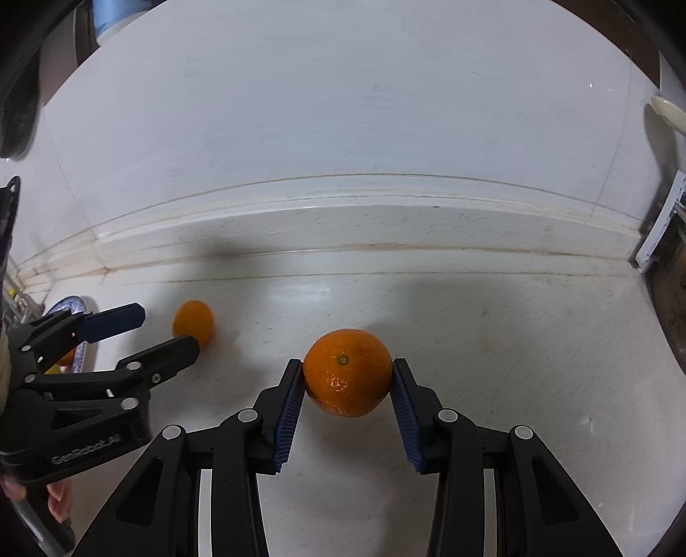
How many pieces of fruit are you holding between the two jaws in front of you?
Just one.
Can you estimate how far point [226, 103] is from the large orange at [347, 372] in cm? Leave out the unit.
19.0
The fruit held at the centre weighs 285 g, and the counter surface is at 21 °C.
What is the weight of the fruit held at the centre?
285 g
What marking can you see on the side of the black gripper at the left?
It has light-coloured lettering printed on it.
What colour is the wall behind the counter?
The wall is white.
